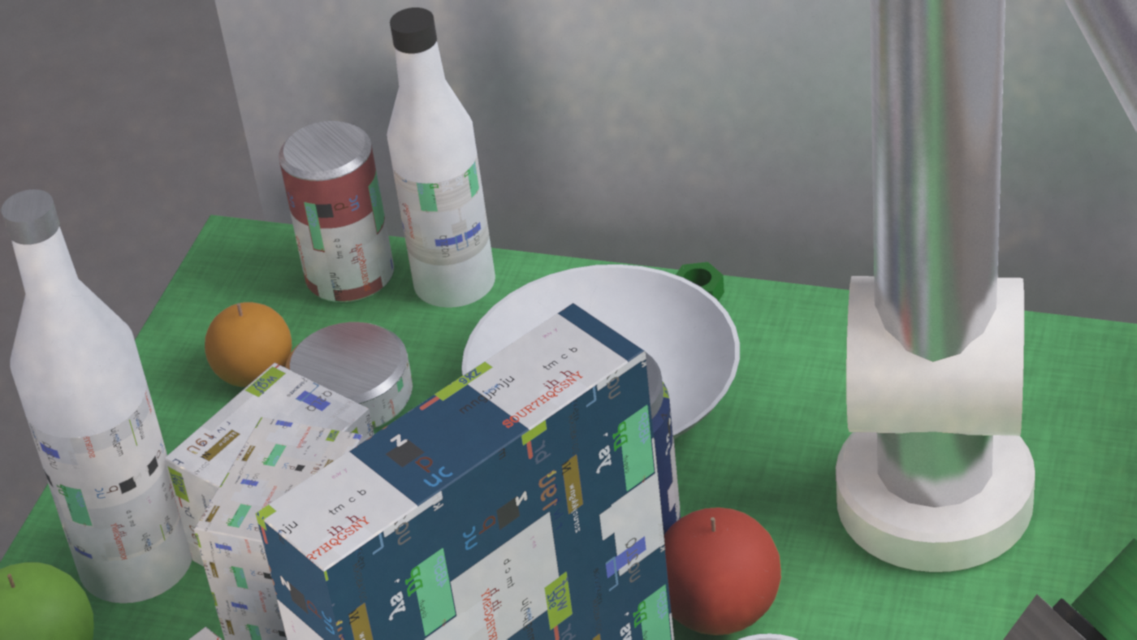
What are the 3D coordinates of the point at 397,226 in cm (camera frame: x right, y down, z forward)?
(-13.7, -7.5, 199.0)

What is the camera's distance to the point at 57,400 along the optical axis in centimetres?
148.2

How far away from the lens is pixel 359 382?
5.533 feet

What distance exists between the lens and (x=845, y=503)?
1.569 m

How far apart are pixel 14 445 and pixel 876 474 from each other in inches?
59.78

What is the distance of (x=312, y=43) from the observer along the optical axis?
1.885 metres

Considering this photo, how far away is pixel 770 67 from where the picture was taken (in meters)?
1.777

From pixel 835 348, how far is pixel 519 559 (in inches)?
18.92

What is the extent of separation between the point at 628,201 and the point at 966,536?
47.6cm

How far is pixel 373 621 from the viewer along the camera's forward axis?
4.066ft

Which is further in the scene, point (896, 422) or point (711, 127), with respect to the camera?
point (711, 127)

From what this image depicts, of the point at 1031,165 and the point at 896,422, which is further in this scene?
the point at 1031,165

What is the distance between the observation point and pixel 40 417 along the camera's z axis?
1499 mm

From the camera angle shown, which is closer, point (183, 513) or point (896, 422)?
point (896, 422)

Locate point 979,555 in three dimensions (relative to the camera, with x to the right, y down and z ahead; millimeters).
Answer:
(257, 147, 1546)

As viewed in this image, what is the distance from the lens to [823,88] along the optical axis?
177.6 centimetres

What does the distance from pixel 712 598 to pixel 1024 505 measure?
215mm
